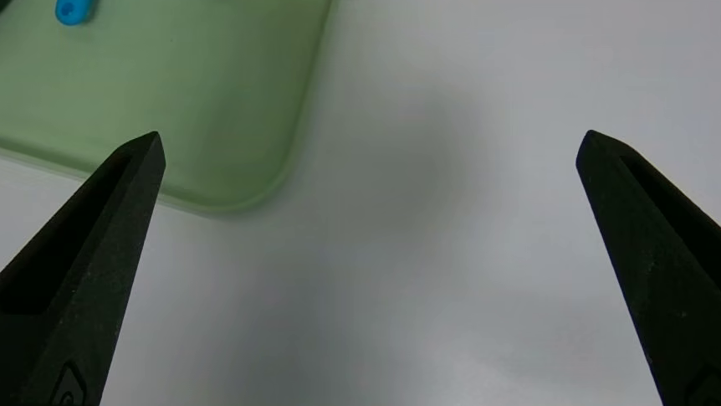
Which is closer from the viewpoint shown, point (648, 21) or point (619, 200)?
point (619, 200)

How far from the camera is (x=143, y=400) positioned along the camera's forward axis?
0.782ft

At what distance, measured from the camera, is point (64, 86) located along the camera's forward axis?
24.7cm

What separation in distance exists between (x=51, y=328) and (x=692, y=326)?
89 millimetres

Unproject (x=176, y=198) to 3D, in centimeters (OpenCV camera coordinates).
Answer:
(-8.4, -0.2, 24.2)

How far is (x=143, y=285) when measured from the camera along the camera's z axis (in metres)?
0.24

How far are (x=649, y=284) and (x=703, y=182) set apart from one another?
0.554ft

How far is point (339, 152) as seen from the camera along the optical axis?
0.791 feet

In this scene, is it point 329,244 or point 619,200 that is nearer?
point 619,200

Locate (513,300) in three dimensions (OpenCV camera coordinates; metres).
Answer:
(0.064, 0.040, 0.234)

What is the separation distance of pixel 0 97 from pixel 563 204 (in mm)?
265

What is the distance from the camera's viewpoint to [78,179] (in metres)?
0.24

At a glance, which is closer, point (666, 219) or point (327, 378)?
point (666, 219)

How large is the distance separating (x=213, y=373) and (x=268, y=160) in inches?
3.81

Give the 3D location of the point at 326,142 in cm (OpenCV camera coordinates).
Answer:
(-1.6, -2.7, 24.1)

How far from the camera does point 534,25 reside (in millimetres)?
241

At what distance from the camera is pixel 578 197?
23.6 cm

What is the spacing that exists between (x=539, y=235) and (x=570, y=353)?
49 millimetres

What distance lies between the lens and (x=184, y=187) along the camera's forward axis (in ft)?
0.80

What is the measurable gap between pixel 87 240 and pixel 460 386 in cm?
18.5

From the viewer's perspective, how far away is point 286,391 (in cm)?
23.6
